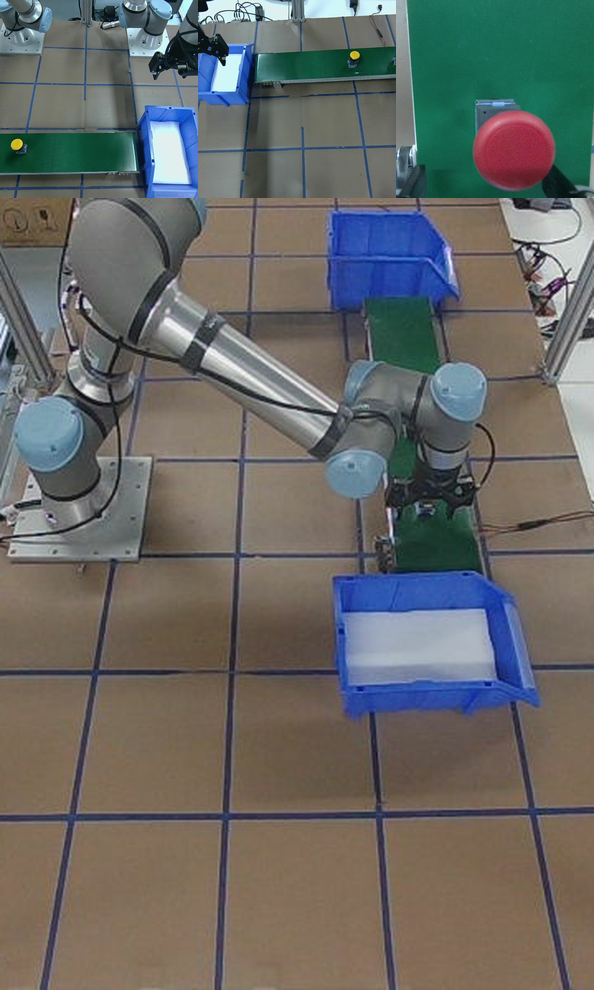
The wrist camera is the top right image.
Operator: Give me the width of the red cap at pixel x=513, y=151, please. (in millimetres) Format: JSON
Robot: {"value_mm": 44}
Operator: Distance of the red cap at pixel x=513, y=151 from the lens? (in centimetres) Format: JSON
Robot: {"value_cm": 10.0}
